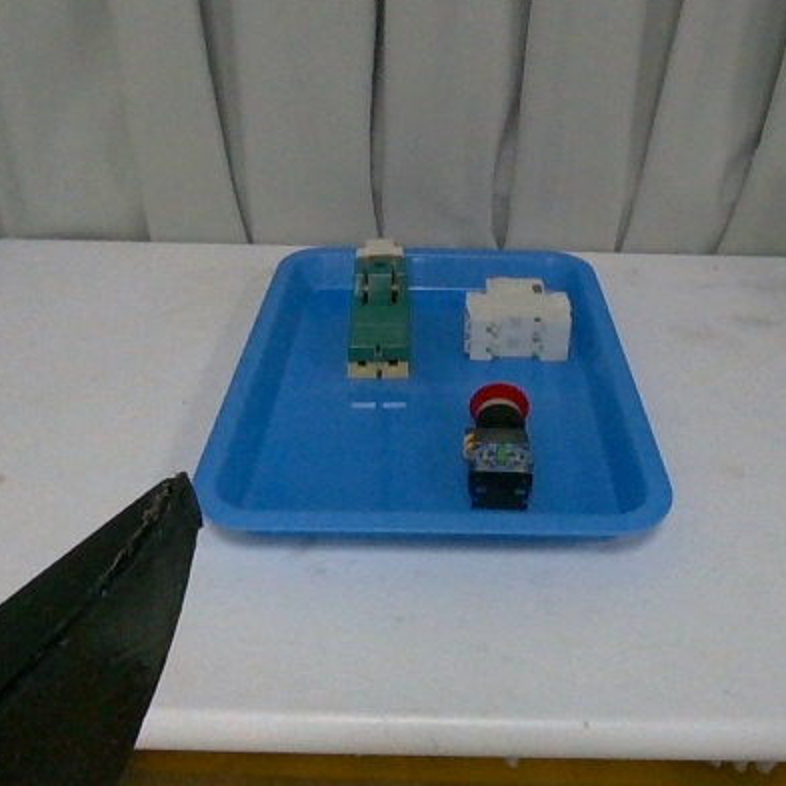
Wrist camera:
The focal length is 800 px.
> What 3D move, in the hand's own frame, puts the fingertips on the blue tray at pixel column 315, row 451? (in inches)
left by 3.4 inches, then down by 10.0 inches, then forward by 12.4 inches
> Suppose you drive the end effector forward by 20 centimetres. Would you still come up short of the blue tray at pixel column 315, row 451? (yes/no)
yes
